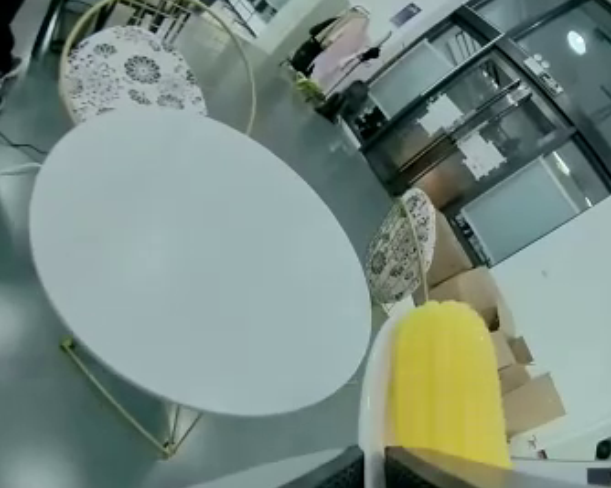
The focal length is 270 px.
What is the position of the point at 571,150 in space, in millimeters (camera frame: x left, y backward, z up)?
(-3180, -2532, 1415)

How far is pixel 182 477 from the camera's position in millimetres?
577

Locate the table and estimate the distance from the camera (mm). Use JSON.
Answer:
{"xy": [200, 262], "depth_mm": 312}

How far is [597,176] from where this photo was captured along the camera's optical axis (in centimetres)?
229.8

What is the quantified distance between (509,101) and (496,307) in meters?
2.92

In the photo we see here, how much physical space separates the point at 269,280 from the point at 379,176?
13.446 ft

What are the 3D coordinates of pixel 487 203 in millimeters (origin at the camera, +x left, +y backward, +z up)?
(-2309, -3170, 634)

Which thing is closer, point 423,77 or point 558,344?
point 558,344

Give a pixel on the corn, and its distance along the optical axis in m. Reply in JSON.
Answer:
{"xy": [445, 386], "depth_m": 0.094}

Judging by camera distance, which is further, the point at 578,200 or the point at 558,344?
the point at 578,200

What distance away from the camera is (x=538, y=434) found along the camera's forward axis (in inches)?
80.75

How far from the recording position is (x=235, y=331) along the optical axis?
0.909ft

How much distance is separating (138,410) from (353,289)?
68.2cm

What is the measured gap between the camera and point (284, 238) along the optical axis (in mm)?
447

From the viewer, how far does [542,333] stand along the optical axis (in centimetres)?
229.3

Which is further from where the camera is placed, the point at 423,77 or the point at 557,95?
the point at 423,77

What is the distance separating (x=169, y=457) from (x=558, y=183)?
4.25 m

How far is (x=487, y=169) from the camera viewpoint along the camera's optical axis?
3.21 m

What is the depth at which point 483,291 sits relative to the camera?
229.4cm
